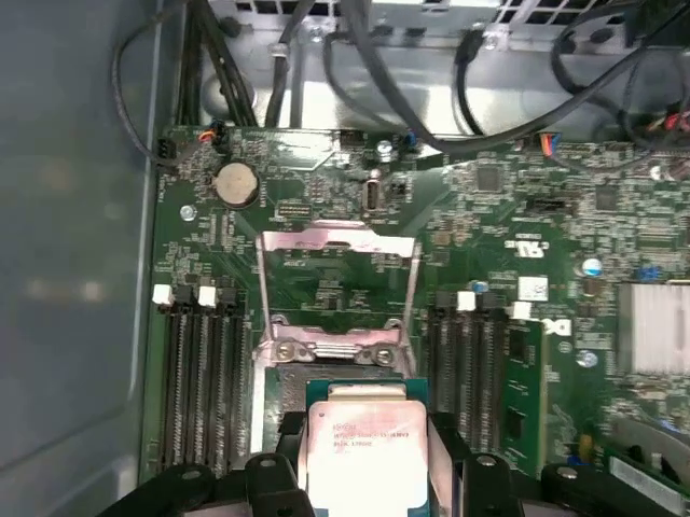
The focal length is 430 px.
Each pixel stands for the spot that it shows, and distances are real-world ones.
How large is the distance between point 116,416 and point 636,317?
23.8 cm

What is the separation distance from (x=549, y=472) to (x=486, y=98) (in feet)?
0.61

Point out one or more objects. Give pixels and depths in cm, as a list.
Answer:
- round coin battery (235,183): 20.4 cm
- cpu cover (336,240): 20.6 cm

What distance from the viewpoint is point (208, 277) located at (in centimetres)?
20.6

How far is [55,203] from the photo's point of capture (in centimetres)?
14.0

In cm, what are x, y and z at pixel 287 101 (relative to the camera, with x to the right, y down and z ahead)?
(-2.9, -8.6, 22.7)

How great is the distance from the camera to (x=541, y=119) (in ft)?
0.66

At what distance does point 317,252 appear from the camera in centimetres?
20.7

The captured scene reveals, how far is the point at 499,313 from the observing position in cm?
19.7

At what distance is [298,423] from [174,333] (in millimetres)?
88

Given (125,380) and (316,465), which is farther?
(125,380)

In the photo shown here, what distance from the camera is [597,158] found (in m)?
0.21

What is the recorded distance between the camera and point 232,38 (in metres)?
0.23

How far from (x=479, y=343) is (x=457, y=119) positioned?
0.12 metres

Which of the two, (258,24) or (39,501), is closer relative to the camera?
(39,501)

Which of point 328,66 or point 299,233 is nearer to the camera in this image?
point 299,233

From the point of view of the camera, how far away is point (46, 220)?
136 millimetres

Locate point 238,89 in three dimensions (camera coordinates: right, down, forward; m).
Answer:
(-0.054, -0.091, 0.223)
